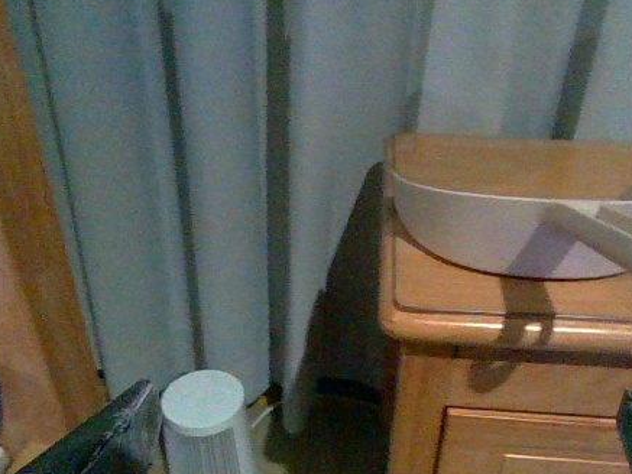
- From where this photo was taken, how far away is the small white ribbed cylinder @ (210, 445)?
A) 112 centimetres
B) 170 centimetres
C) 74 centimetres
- C
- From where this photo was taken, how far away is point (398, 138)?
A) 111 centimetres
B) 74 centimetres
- B
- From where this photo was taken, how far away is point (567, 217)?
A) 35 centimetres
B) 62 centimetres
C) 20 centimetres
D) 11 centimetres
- A
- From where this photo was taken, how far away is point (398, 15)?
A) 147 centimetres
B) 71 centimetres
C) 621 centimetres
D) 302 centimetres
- B
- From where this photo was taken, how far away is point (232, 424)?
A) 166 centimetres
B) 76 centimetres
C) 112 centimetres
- B
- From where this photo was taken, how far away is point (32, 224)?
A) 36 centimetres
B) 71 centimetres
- A
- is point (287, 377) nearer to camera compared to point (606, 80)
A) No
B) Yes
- A
